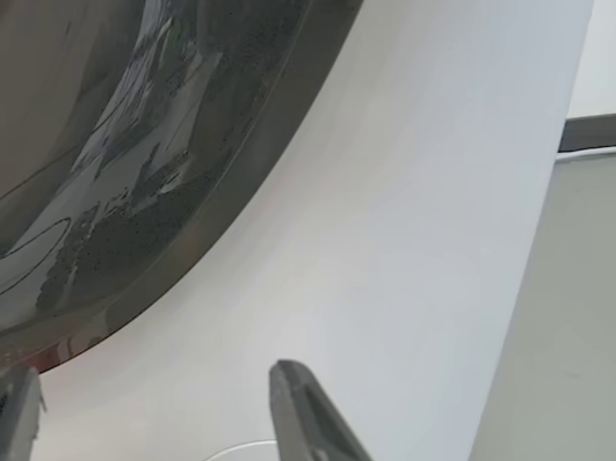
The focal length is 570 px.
Identify whichever of the surface at 388,99 and the surface at 374,433 lies farther from the camera.
1. the surface at 374,433
2. the surface at 388,99
Answer:
1.
If I'm looking through this camera, how far away is the surface at 369,63?
1. 36.1 centimeters
2. 20.0 centimeters
3. 65.1 centimeters
4. 11.1 centimeters
Answer:
2.
Please tell me the depth of the surface at 352,355 as seen from the camera.
1. 41.0 centimeters
2. 28.4 centimeters
3. 19.7 centimeters
Answer:
2.
Distance of the surface at 52,430 from camera < 40 centimeters?
1. No
2. Yes
Answer:
2.
i need the depth for the surface at 377,359
1. 28.8 centimeters
2. 53.0 centimeters
Answer:
1.
distance from camera to the surface at 276,308?
1. 51.0 centimeters
2. 26.0 centimeters
Answer:
2.
What's the straight distance from the surface at 352,355 over to the surface at 377,359?
1. 2.8 centimeters
2. 1.3 centimeters
Answer:
2.
